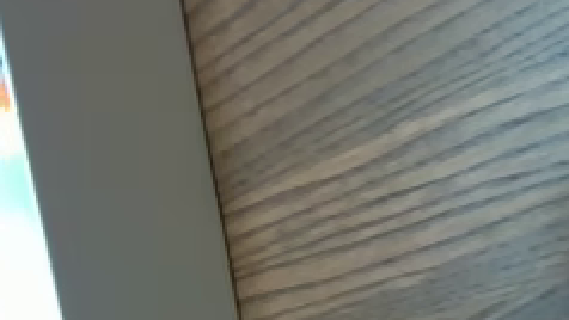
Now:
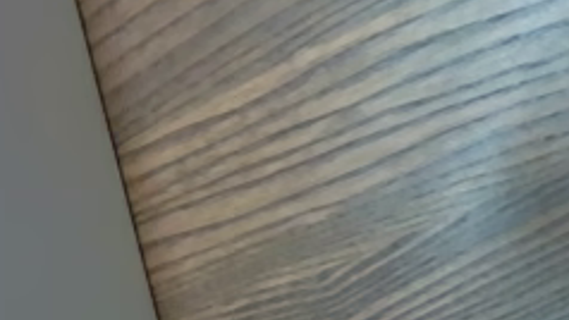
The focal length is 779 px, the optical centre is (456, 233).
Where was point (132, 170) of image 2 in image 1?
[235, 229]
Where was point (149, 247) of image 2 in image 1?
[245, 302]
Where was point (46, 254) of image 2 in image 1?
[158, 308]
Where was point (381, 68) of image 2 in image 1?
[479, 142]
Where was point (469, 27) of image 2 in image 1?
[566, 107]
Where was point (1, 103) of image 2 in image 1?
[129, 168]
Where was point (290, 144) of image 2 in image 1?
[387, 211]
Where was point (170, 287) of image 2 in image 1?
out of view
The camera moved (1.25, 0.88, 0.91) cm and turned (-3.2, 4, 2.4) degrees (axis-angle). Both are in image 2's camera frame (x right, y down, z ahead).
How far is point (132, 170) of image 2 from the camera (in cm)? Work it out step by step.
Same point in image 1: (235, 229)
Lens distortion: small
Corrected for the turn = (235, 229) rotated by (3.2, -4, -2.4) degrees = (174, 195)
Shift in x = 174 - 132 = 42 px
Pixels from centre = 174 - 456 = -282 px
Depth = (focal length * move right - pixels from centre * move ahead) / shift = (779 * 1.25 - (-282) * 0.91) / 42 = (973.75 - (-256.62)) / 42 = 1230.37 / 42 = 29.3 cm
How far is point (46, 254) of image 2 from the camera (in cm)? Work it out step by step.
Same point in image 1: (158, 308)
Lens distortion: small
Corrected for the turn = (158, 308) rotated by (3.2, -4, -2.4) degrees = (98, 280)
Shift in x = 98 - 46 = 52 px
Pixels from centre = 98 - 456 = -358 px
Depth = (focal length * move right - pixels from centre * move ahead) / shift = (779 * 1.25 - (-358) * 0.91) / 52 = (973.75 - (-325.78)) / 52 = 1299.53 / 52 = 25.0 cm
